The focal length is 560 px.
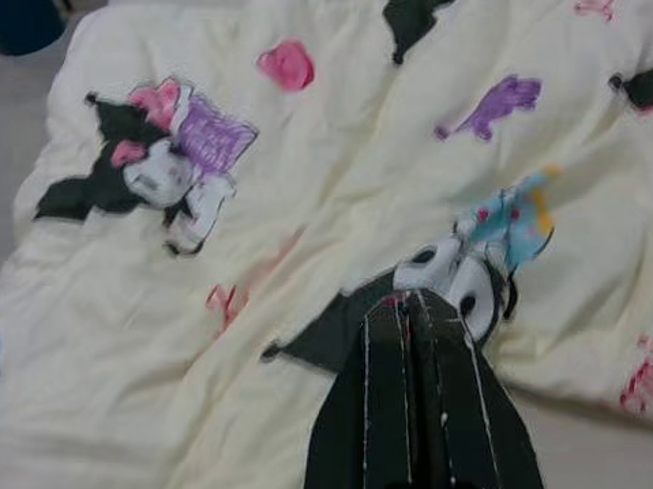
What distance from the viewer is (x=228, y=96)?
2.056 ft

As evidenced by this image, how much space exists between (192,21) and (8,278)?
0.370 metres

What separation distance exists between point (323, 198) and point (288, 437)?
24.2 cm

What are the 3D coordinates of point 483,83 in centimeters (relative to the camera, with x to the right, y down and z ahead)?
(16.6, -17.0, 58.8)

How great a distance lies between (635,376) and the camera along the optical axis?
0.390 metres

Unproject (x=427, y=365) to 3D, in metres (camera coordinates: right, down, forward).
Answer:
(0.015, 0.018, 0.080)

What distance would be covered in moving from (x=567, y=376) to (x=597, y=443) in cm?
6.5

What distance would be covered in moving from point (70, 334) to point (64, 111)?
29.1 centimetres

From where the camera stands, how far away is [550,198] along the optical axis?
1.577 ft

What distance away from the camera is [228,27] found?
689 millimetres

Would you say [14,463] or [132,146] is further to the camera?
[132,146]

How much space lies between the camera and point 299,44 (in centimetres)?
64.9

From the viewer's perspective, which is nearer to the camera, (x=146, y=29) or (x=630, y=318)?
(x=630, y=318)

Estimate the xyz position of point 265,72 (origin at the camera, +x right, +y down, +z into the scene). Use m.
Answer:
(-0.066, -0.187, 0.623)

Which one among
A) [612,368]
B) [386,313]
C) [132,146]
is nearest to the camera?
[386,313]

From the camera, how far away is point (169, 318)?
0.475 m

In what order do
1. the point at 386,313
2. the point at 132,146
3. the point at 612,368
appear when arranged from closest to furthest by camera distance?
the point at 386,313 → the point at 612,368 → the point at 132,146

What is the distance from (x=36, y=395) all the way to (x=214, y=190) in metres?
0.238

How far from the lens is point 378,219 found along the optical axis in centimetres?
49.6

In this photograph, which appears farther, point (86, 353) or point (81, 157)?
point (81, 157)

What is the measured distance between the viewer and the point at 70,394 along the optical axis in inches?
17.57

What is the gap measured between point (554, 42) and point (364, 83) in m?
0.208

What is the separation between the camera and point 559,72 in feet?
1.833
